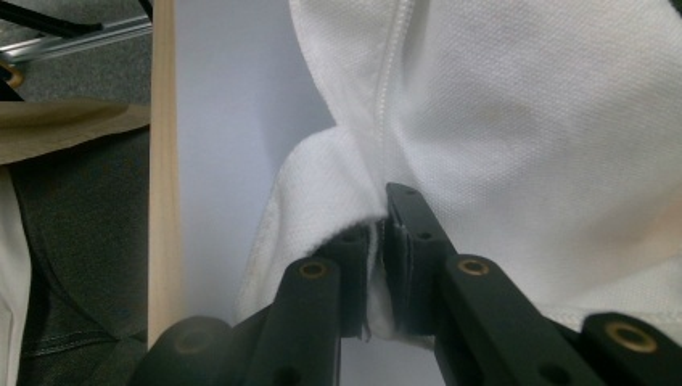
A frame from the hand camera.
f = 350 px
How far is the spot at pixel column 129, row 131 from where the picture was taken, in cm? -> 30.9 centimeters.
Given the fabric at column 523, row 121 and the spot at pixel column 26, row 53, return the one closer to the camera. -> The fabric at column 523, row 121.
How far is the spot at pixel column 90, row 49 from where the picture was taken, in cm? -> 109.7 centimeters.
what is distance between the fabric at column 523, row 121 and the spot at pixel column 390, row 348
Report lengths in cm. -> 10.0 centimeters.
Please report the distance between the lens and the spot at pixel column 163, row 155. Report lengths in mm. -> 192 millimeters.
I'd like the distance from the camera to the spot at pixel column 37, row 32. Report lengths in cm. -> 112.2 centimeters.
